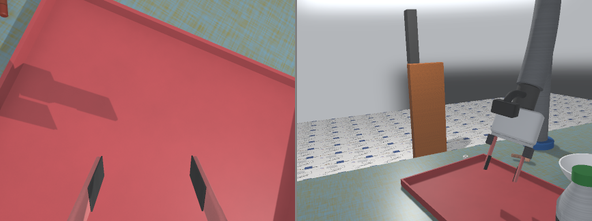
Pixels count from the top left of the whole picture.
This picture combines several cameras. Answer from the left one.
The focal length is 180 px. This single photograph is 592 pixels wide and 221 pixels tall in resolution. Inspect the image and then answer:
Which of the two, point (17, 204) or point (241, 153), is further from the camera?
point (241, 153)

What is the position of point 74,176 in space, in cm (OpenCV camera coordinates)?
(-6.5, 5.9, 15.8)

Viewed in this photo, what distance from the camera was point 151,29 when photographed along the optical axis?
0.188 meters

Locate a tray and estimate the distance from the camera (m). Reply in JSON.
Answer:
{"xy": [140, 120], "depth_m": 0.173}

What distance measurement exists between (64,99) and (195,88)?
0.131 metres

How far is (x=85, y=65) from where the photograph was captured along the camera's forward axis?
0.172m

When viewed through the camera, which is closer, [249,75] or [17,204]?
[17,204]

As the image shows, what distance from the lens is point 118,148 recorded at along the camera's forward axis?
0.167 metres

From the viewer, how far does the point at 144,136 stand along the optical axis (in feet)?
0.563

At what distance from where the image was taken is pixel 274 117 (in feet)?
0.643

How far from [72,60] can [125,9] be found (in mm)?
72

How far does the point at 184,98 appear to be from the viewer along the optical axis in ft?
0.601

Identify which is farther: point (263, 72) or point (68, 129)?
point (263, 72)

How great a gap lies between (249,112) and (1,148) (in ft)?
0.790

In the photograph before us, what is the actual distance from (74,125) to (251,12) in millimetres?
239

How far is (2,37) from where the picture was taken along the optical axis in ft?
0.549

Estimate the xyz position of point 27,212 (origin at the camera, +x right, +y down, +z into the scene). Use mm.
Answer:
(-101, 85, 148)

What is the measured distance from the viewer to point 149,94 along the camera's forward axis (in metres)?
0.178
